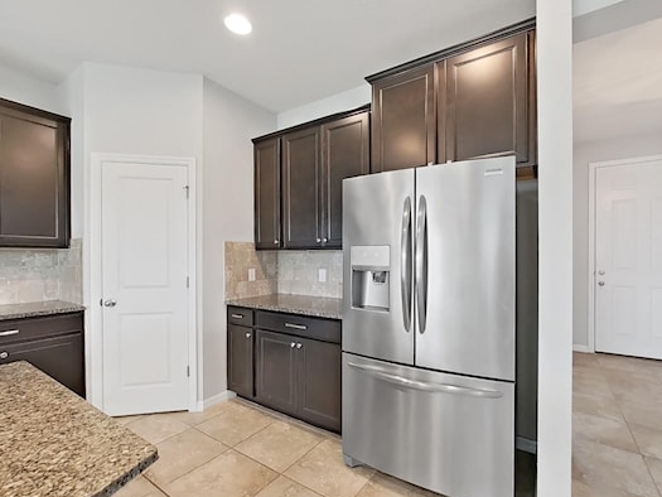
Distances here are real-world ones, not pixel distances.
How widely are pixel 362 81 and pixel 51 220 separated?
287 cm

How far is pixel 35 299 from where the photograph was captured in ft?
9.86

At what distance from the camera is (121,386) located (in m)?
2.80

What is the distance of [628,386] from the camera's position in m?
3.08

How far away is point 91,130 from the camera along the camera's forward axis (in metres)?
2.82

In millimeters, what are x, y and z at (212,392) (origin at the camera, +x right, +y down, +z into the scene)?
(-1042, 1292, 2990)

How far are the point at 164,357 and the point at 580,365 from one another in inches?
178

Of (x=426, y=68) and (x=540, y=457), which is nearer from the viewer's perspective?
(x=540, y=457)

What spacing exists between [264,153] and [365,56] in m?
1.30

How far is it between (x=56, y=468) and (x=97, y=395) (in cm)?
254

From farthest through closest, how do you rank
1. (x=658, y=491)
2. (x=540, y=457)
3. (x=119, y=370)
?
1. (x=119, y=370)
2. (x=658, y=491)
3. (x=540, y=457)

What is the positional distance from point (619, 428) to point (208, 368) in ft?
11.1

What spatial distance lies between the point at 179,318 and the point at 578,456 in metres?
3.17

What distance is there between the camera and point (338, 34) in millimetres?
2378

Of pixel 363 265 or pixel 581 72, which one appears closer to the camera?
pixel 363 265

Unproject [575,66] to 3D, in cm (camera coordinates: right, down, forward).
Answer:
(213, -158, 280)

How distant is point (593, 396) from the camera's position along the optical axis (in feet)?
9.53

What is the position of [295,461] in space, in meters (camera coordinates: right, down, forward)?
(-0.22, 1.39, 2.14)

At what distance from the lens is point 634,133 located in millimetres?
3918

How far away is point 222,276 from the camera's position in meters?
3.13

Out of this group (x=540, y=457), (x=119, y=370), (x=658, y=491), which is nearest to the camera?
(x=540, y=457)

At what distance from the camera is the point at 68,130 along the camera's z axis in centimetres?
300
